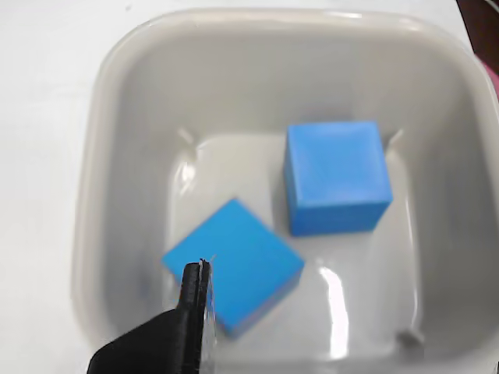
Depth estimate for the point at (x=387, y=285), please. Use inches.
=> Roughly 12.1 in.
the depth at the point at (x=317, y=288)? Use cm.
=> Roughly 30.5 cm.
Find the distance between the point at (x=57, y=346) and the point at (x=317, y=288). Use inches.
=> Roughly 6.3 in.
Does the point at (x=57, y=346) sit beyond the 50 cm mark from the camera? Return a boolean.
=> False
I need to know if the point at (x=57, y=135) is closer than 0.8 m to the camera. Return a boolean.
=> True
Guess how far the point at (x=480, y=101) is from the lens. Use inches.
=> Roughly 9.9 in.
